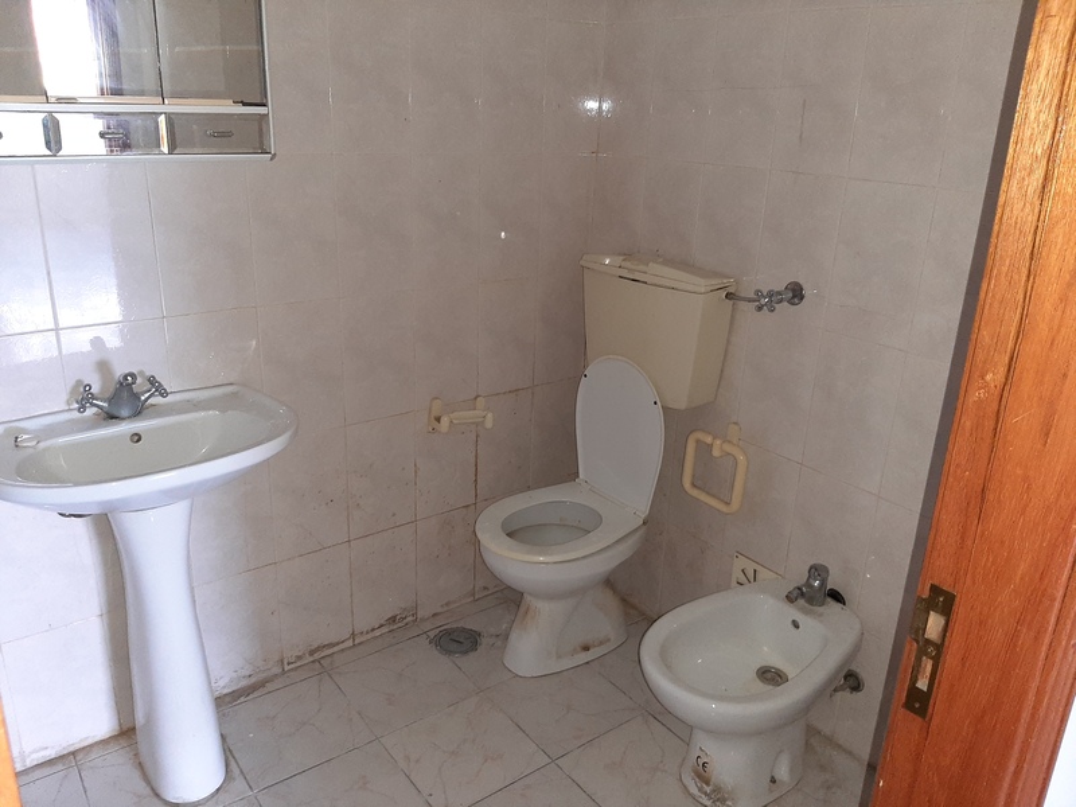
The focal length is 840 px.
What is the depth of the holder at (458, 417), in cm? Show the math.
Edges: (428, 419), (493, 415)
Real size ≈ 18.2 cm
Size in the image = sqrt((493 - 428)^2 + (419 - 415)^2) = 65 px
Distance = focal length * real size / size in the image = 840 * 18.2 / 65 = 235.2 cm
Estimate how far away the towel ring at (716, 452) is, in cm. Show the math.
Edges: (733, 424), (733, 514)
Real size ≈ 23.4 cm
Size in the image = 514 - 424 = 90 px
Distance = focal length * real size / size in the image = 840 * 23.4 / 90 = 218.4 cm
